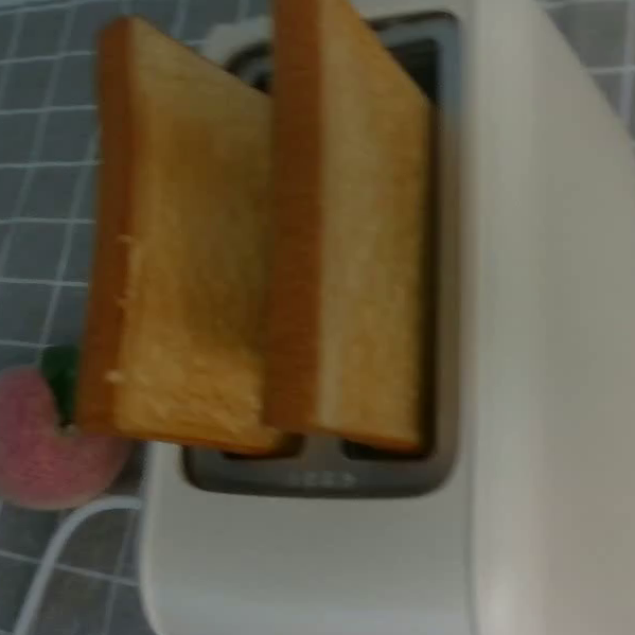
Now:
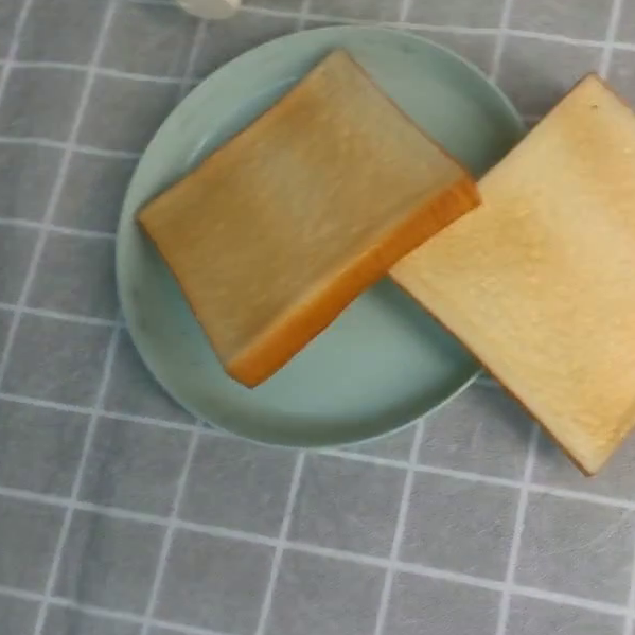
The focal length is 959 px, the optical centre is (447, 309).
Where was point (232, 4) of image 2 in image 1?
out of view
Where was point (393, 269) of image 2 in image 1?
out of view
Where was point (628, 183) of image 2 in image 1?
out of view
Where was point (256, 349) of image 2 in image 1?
out of view
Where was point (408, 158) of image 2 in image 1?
out of view
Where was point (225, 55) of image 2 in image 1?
out of view
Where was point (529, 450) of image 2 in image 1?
out of view
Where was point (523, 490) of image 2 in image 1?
out of view
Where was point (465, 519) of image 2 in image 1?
out of view
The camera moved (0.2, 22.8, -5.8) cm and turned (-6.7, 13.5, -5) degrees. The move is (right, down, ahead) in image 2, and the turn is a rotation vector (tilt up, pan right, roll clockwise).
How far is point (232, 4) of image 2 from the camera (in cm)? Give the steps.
Same point in image 1: out of view, so can't triangulate
Estimated depth ≈ 41.5 cm
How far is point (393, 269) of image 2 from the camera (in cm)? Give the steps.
Same point in image 1: out of view, so can't triangulate
Estimated depth ≈ 37.2 cm
